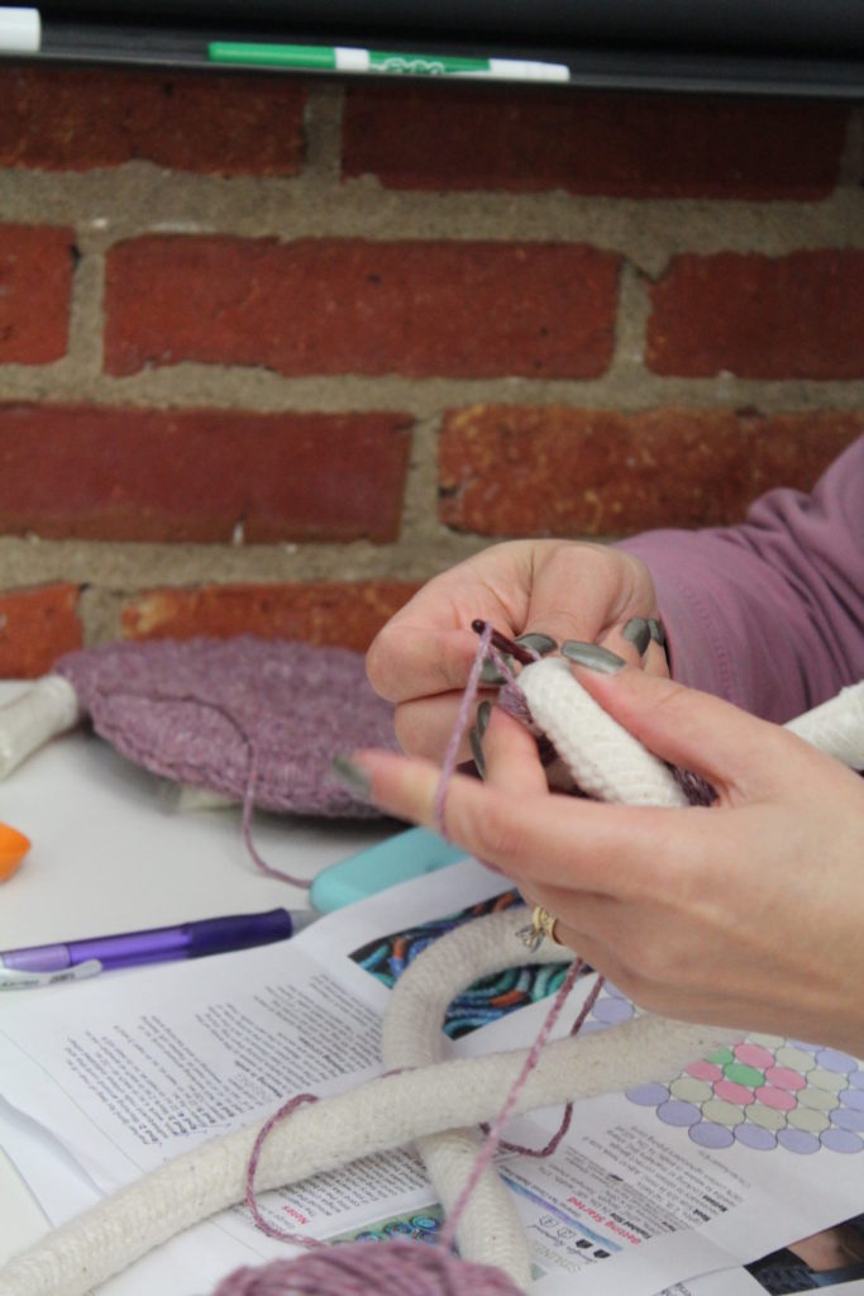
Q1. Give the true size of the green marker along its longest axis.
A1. About 12.0 centimetres

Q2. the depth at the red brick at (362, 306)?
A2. About 91.6 centimetres

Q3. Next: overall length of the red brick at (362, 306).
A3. About 19.7 centimetres

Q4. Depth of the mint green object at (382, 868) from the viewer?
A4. About 78.6 centimetres

